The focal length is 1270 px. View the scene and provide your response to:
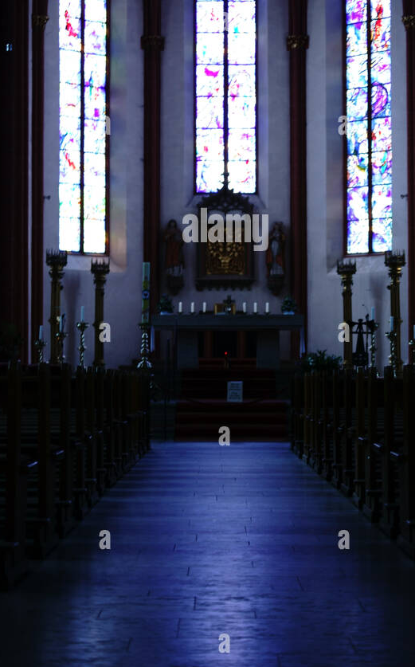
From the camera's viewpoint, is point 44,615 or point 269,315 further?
point 269,315

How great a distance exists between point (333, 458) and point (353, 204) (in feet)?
62.5

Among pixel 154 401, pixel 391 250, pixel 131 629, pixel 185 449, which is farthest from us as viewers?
pixel 391 250

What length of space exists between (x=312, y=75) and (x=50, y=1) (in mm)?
6685

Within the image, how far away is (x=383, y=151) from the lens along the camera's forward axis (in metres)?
30.3

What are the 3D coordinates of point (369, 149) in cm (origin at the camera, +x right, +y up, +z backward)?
(394, 448, -3072)

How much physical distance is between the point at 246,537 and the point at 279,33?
993 inches

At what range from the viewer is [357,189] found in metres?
31.0

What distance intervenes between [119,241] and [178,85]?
4174mm

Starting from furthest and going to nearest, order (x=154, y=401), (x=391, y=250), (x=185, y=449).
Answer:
(x=391, y=250) → (x=154, y=401) → (x=185, y=449)

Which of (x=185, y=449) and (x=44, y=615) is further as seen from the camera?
(x=185, y=449)

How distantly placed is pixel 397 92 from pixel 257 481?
62.8 ft

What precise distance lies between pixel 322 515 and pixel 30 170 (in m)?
20.1

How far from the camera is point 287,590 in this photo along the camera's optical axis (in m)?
6.24

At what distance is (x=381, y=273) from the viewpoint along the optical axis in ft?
97.6

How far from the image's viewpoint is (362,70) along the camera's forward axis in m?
30.9

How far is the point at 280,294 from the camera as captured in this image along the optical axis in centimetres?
3124

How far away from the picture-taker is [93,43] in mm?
31195

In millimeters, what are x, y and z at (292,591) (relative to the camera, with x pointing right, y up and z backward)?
(411, -1242, -6193)

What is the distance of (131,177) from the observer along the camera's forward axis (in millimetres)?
31432

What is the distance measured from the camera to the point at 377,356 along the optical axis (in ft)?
97.3

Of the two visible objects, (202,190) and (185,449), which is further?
(202,190)

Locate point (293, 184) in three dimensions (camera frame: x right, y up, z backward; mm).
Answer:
(2141, 3706, -31478)
